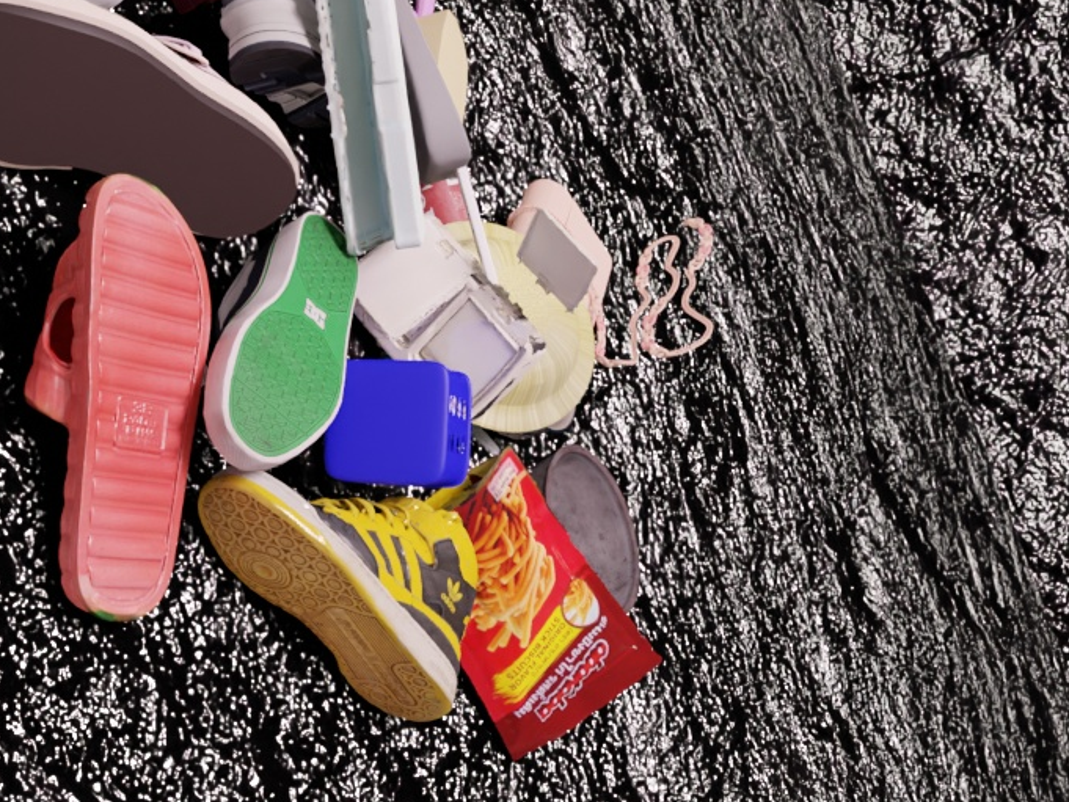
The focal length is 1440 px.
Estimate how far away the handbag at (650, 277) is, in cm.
130.6
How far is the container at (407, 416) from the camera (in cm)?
97.9
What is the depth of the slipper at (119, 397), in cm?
81.6
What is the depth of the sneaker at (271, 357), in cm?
91.8
